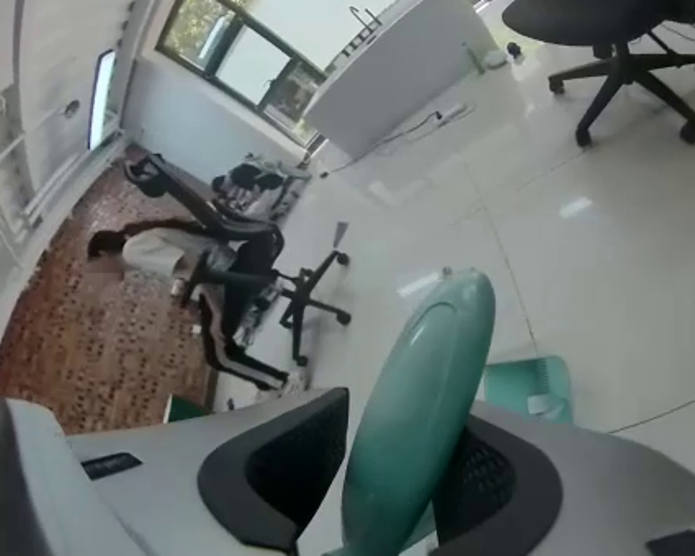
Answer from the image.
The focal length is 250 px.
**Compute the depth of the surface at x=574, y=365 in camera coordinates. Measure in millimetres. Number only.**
667

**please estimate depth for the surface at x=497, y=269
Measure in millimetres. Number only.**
1067

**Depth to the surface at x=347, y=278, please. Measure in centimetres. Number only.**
208.9

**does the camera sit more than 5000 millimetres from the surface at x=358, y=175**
No

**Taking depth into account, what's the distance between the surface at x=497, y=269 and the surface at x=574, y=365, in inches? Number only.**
21.8

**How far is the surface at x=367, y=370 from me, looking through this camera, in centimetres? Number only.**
149.3

